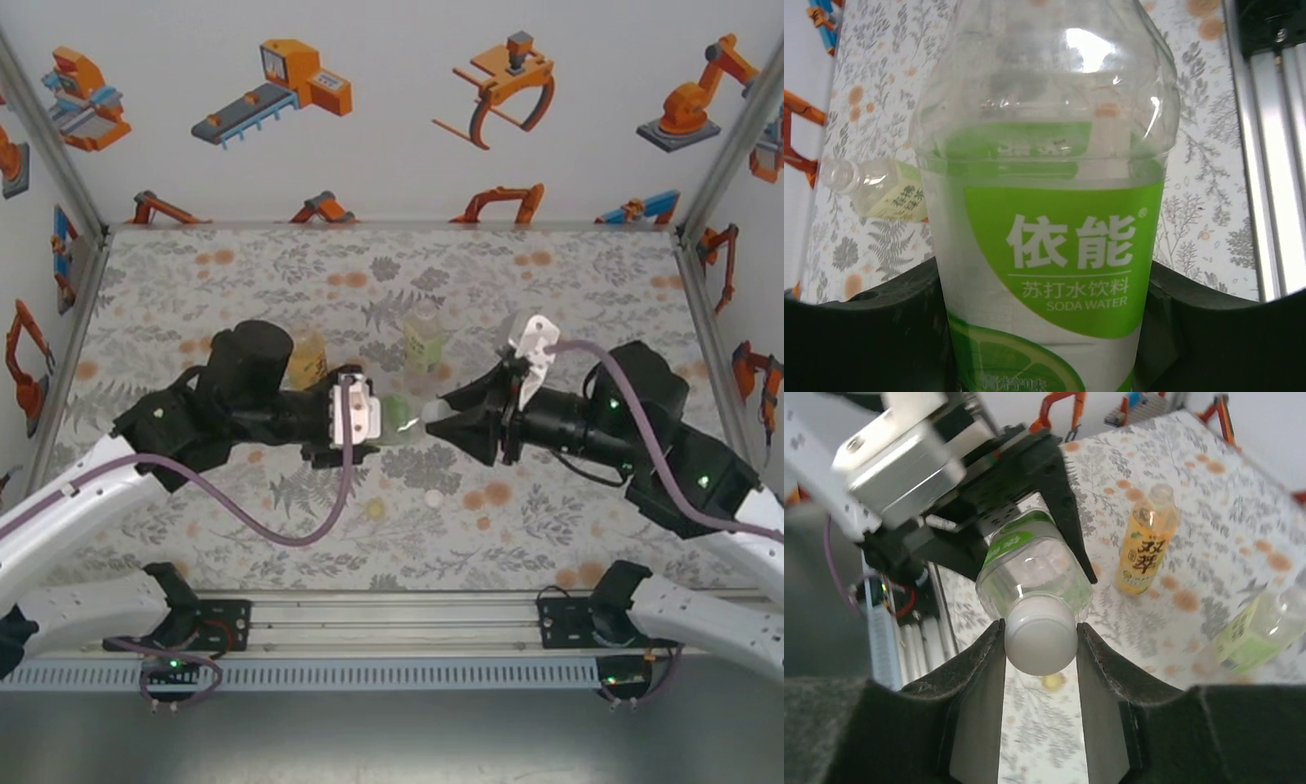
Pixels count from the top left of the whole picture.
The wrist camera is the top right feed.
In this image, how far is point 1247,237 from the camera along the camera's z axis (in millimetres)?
335

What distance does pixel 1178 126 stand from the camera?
382 mm

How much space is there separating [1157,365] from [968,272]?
0.052 metres

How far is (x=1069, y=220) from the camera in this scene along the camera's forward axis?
61 millimetres

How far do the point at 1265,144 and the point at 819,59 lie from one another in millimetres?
824

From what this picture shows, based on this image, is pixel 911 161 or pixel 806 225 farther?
pixel 806 225

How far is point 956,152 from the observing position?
6.0 cm

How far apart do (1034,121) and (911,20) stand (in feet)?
2.206

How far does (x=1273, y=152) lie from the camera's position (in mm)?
341

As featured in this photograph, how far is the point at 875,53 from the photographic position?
0.619 m

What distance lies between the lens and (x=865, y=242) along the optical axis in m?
0.533

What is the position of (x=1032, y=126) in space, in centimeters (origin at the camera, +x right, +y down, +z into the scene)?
(-0.2, -1.3, 6.0)

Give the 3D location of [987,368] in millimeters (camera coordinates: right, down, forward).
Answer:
(-14, 43, 80)

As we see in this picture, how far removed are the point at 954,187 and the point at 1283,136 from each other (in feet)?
1.305

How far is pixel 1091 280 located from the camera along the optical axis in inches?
2.62

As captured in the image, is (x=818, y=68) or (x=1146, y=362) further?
(x=818, y=68)

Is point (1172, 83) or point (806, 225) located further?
point (806, 225)

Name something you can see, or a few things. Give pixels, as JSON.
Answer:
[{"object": "clear bottle", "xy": [1046, 244]}]
